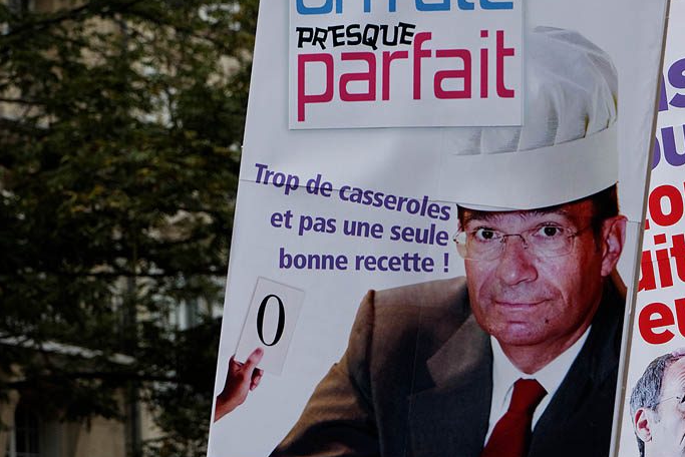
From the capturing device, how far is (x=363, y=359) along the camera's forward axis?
457cm

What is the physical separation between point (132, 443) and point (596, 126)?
21.0 m

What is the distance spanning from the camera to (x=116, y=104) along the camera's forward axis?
16.5 meters

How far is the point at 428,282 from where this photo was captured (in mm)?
4618

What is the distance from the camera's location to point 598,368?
4.59 m

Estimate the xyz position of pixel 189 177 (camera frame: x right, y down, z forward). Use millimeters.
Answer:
(-1361, -450, 15347)

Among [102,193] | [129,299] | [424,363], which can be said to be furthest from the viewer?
[129,299]

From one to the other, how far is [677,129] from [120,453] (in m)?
20.4

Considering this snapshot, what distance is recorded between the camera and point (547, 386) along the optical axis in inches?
180

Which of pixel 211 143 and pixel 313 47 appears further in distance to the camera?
pixel 211 143

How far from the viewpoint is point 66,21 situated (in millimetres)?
18092

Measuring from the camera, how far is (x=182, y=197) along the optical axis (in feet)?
51.4

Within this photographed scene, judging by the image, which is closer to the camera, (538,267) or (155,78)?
(538,267)

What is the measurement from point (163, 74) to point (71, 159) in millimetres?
2710

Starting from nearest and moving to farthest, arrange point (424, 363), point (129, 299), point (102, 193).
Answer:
point (424, 363) → point (102, 193) → point (129, 299)

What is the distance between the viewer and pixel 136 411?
2635cm

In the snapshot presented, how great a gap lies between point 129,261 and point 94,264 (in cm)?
58

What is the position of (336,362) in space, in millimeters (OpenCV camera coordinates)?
(-16, 355, 4578)

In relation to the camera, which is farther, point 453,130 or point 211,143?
point 211,143

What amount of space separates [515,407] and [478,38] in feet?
3.33

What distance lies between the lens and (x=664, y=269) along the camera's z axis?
6482 millimetres

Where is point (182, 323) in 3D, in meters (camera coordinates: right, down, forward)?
(-2.57, 1.52, 27.74)

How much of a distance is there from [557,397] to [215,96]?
41.1 ft
